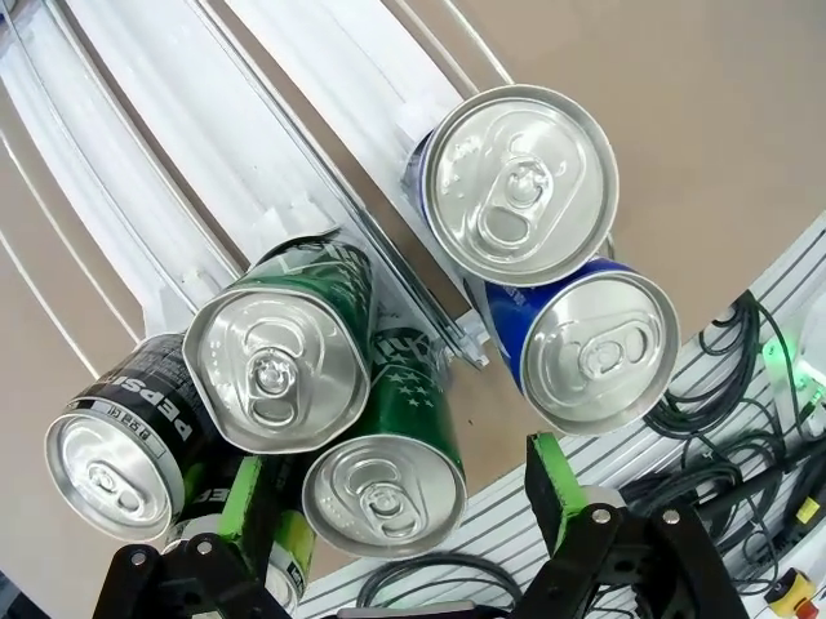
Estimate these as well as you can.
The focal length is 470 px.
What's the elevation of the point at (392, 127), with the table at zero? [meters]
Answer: roughly 0.000 m
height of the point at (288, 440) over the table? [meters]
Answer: roughly 0.135 m
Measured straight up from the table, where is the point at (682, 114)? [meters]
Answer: roughly 0.000 m
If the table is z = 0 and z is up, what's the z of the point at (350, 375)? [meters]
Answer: roughly 0.135 m
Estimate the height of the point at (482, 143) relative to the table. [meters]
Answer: roughly 0.136 m
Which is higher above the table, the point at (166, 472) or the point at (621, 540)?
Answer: the point at (621, 540)
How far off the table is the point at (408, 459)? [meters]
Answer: roughly 0.134 m
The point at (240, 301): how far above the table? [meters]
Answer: roughly 0.134 m
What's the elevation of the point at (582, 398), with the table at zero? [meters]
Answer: roughly 0.137 m
